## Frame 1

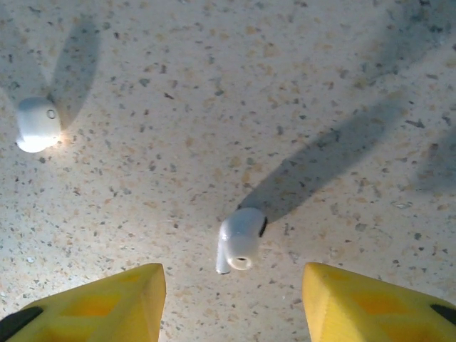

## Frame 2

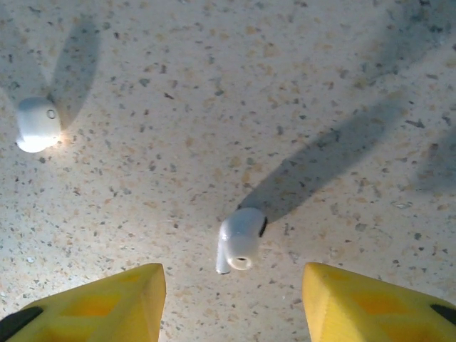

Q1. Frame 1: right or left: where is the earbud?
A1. left

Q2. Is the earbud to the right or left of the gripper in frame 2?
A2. left

